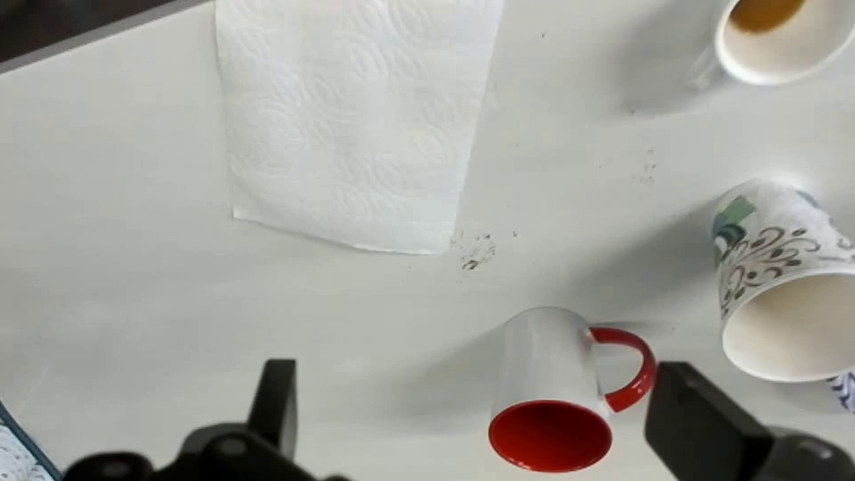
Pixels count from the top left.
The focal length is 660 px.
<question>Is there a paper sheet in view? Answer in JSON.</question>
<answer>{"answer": true}</answer>
